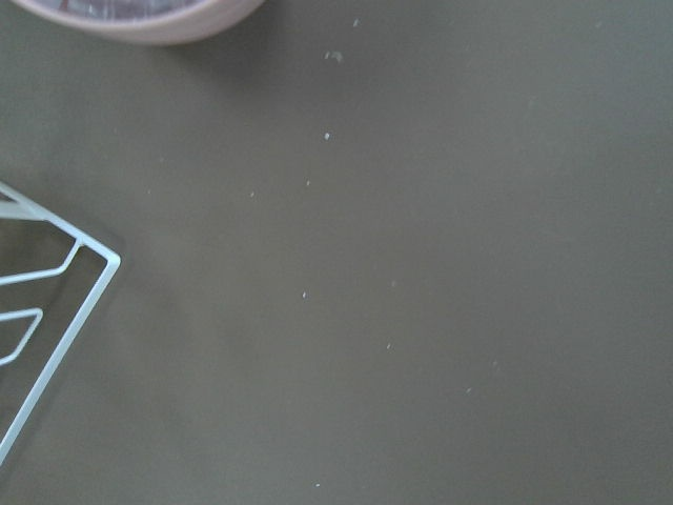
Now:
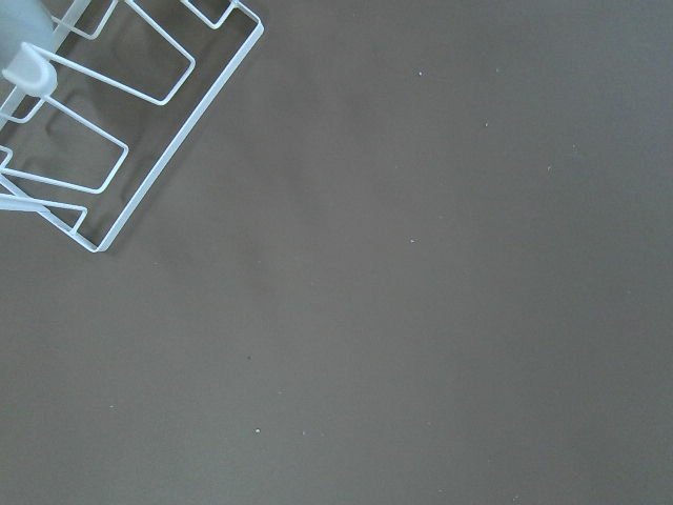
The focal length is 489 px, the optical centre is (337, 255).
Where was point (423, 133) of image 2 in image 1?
[313, 362]
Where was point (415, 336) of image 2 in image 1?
out of view
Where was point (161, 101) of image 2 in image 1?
[12, 353]
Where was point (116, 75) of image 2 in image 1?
out of view
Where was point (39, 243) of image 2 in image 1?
out of view
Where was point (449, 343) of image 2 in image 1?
out of view
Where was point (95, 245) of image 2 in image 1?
out of view
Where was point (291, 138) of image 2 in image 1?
[164, 379]
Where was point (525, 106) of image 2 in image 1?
[428, 322]
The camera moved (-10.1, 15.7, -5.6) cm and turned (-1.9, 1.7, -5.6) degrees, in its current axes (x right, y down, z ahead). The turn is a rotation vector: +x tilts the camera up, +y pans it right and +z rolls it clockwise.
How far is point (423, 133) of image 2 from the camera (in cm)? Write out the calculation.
Same point in image 1: (313, 362)
Lens distortion: small
Without the rotation = (313, 362) rotated by (1.9, -1.7, 5.6) degrees = (289, 342)
Parallax in y = 342 - 133 = 209 px
Pixels from centre = 342 - 255 = 87 px
Depth = (focal length · move down - pixels from centre · move ahead) / parallax = (489 · 15.7 - 87 · (-5.6)) / 209 = (7677.3 - (-487.2)) / 209 = 8164.5 / 209 = 39.1 cm
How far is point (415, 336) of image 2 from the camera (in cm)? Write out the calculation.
Same point in image 1: out of view, so can't triangulate
Depth ≈ 40.0 cm
